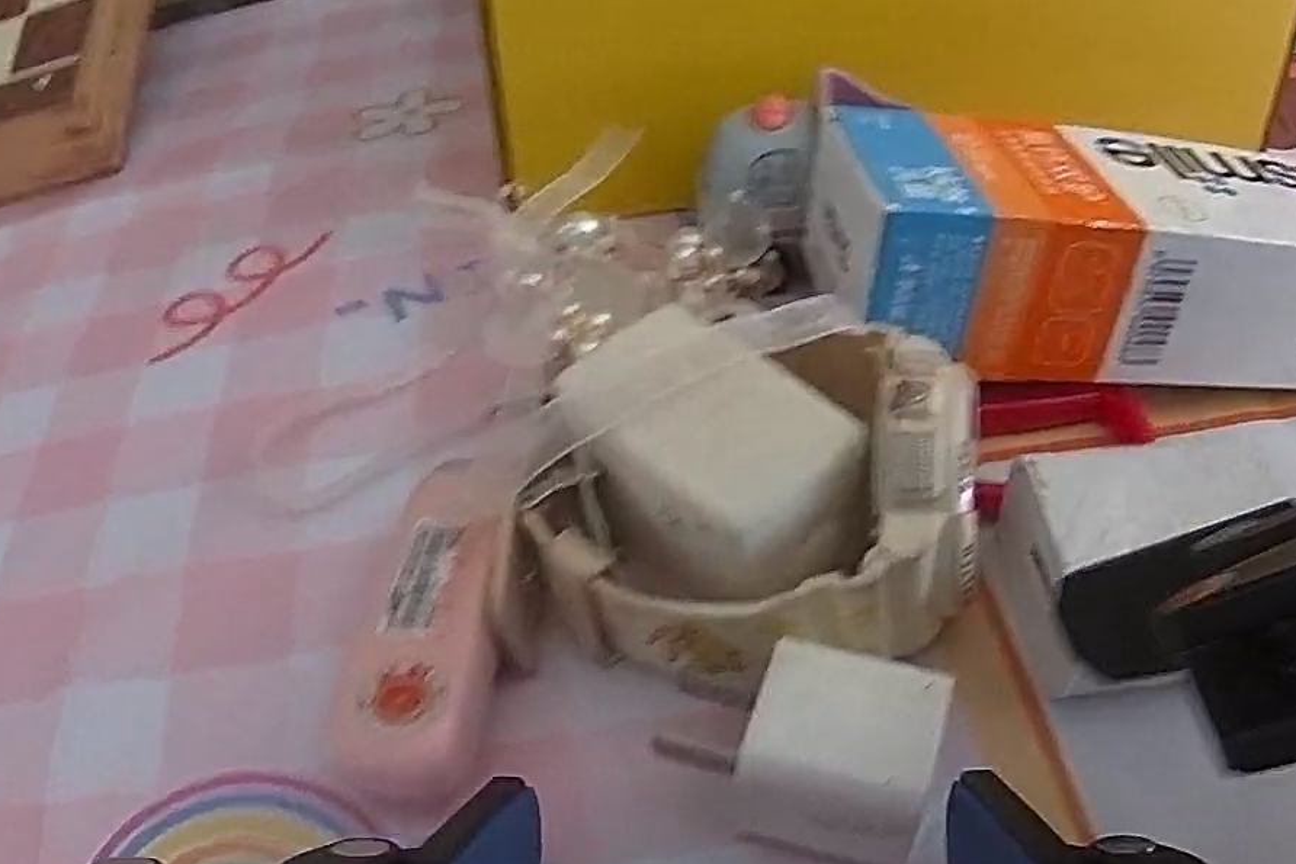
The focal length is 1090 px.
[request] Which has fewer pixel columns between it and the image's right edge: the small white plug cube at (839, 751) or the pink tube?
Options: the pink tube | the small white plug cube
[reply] the small white plug cube
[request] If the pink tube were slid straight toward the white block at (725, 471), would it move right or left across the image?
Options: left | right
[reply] right
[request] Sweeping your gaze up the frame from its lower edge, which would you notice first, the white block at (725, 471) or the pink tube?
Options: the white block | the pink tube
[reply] the pink tube
